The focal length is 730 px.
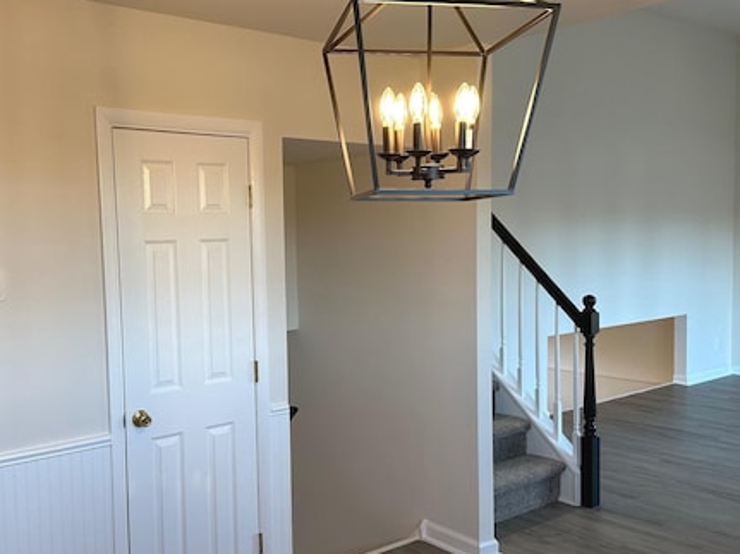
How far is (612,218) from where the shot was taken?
664 centimetres

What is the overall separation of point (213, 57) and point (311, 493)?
9.63 feet

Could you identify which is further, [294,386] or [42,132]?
[294,386]

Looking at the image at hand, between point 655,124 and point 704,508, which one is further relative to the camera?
point 655,124

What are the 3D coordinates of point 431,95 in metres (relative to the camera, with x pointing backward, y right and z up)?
(-1.39, 0.11, 0.34)

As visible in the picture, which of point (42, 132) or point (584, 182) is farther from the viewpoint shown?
point (584, 182)

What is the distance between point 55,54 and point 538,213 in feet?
13.5

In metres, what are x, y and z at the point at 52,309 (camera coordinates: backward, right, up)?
(-2.65, -1.19, -0.12)

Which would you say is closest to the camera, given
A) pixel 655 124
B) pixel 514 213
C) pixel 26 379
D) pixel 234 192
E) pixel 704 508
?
pixel 26 379

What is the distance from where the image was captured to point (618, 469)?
16.7ft

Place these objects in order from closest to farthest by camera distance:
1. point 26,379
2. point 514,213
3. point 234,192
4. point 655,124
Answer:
point 26,379 → point 234,192 → point 514,213 → point 655,124

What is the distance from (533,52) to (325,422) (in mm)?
3120

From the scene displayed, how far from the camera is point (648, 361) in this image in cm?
818

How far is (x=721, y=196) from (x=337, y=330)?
17.9 ft

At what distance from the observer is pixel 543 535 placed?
13.2 feet

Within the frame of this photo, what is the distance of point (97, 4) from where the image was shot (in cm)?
274

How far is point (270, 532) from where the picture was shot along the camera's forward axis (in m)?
3.35

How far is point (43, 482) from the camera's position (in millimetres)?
2654

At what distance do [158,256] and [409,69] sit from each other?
170cm

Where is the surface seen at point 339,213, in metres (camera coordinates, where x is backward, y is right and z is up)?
(-4.42, -0.19, 0.38)

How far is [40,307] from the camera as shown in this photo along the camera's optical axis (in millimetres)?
2620

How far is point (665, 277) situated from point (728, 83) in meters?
2.36

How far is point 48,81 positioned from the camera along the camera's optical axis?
2627 millimetres
